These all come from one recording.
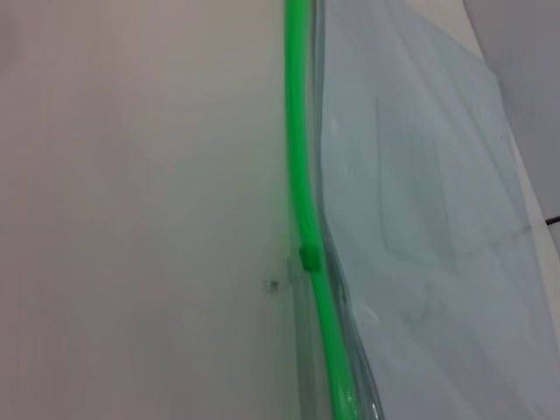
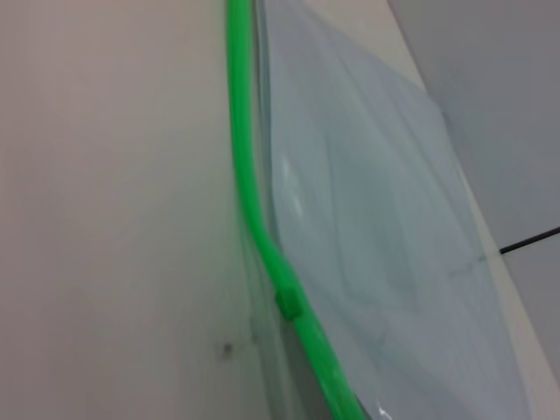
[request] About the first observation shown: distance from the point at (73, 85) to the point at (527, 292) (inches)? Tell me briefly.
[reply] My estimate is 12.6 inches.
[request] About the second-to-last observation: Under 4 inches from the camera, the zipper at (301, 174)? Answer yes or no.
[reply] no
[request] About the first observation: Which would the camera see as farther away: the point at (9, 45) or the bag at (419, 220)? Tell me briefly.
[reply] The bag at (419, 220) is more distant.
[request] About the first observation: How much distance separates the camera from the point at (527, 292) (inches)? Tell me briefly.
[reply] About 14.7 inches from the camera.
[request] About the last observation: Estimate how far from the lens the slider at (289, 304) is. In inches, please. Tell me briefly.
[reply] Estimated at 9.1 inches.
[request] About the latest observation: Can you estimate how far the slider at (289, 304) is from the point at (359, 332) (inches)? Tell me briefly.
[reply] Best guess: 1.9 inches.
